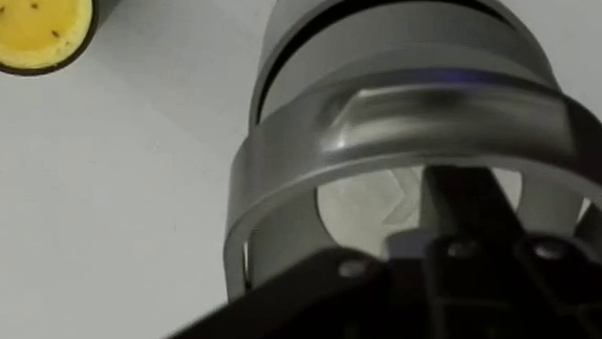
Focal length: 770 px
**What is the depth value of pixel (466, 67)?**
It's 7.0 in away.

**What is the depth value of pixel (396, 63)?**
It's 7.1 in away.

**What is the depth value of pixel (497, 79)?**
It's 6.9 in away.

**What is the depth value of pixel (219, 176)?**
It's 23.5 in away.

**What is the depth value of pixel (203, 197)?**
It's 23.8 in away.

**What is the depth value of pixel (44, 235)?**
It's 24.4 in away.

